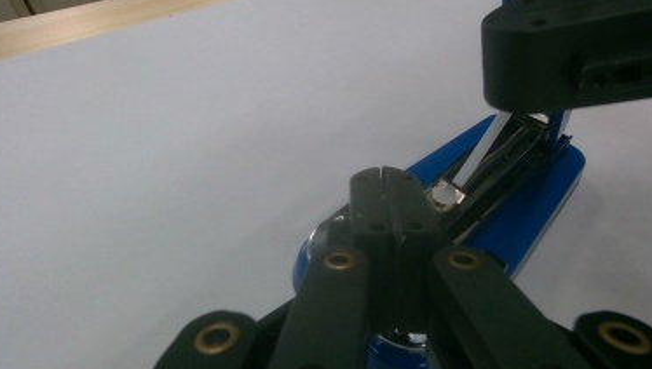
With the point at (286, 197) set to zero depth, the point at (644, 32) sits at -3.2in.
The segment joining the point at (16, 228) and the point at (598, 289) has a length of 8.2in.
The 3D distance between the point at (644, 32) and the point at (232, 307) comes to 5.0in.
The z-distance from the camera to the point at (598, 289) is 5.1in.
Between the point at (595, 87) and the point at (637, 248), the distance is 4.0in.
